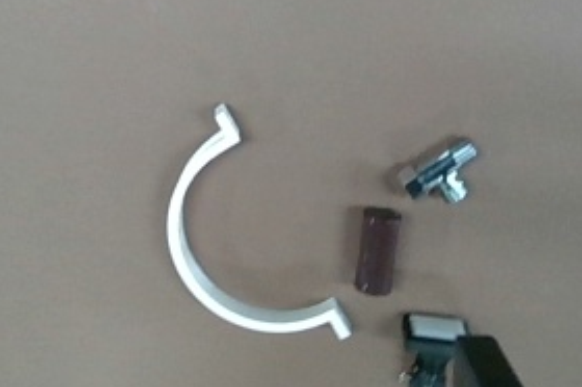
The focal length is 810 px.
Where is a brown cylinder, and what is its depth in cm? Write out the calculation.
Pixel: (377, 252)
Edges: (371, 294), (383, 208)
Apparent size = sqrt((383 - 371)^2 + (294 - 208)^2) = 87 px
Physical size ≈ 6.5 cm
Depth = focal length * physical size / apparent size = 810 * 6.5 / 87 = 60.5 cm
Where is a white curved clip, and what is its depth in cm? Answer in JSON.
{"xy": [271, 321], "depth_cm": 61.3}
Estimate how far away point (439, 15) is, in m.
0.591
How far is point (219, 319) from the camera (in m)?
0.635
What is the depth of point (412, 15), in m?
0.591
